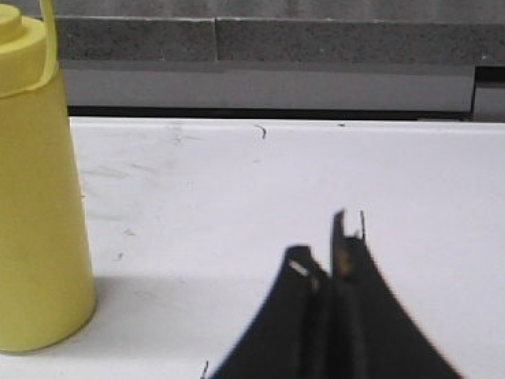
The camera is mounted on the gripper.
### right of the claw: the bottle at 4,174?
no

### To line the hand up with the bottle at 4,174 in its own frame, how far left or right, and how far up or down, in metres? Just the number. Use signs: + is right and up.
-0.145, -0.064

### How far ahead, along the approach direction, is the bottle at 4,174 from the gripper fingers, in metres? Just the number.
0.178

